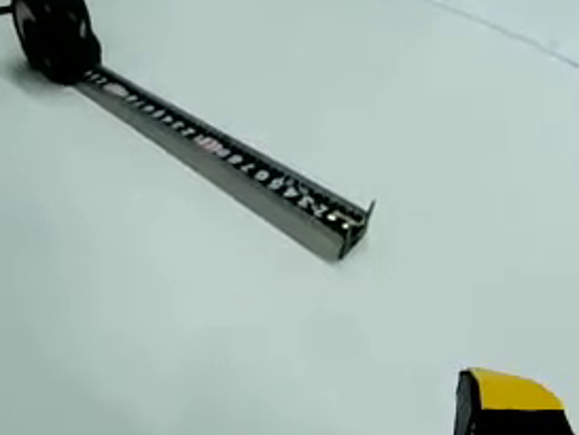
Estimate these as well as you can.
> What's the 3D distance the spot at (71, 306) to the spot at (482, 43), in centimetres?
~39.9 cm.
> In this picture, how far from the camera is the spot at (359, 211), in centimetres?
~22.4 cm.
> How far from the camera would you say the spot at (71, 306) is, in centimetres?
~18.3 cm.
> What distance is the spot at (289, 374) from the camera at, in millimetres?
~176 mm.
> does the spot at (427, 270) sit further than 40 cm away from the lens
No.
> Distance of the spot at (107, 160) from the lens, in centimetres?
~25.1 cm.
